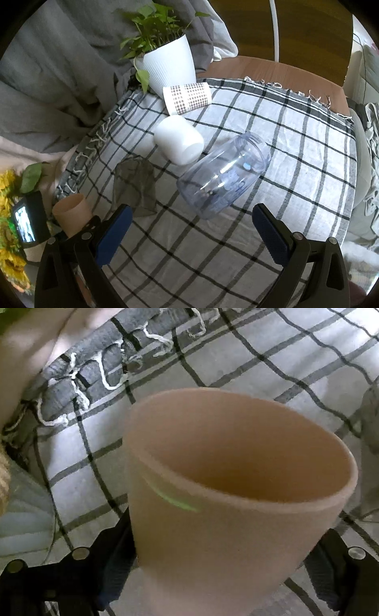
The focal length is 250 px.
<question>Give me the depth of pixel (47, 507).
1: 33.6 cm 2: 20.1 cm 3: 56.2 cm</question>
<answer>2</answer>
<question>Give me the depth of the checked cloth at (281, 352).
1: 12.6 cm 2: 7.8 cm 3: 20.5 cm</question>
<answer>3</answer>
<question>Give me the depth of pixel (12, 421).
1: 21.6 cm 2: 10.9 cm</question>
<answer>1</answer>
